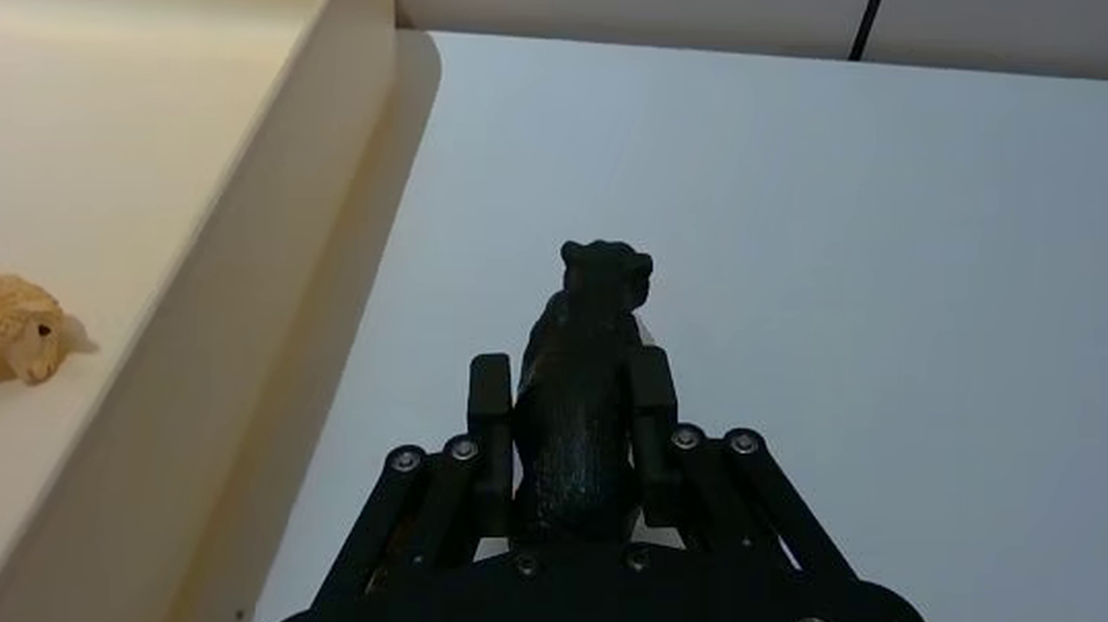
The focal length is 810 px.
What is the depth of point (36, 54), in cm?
30.3
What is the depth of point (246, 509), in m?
0.19
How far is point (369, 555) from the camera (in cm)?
12.9
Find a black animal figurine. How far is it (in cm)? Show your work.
Location: (577, 495)
Endpoints: (516, 390), (628, 396)
Size in the image = √((628 - 516)² + (396 - 390)²) = 112 px
True size ≈ 2.2 cm
Distance = focal length × true size / size in the image = 810 × 2.2 / 112 = 15.9 cm
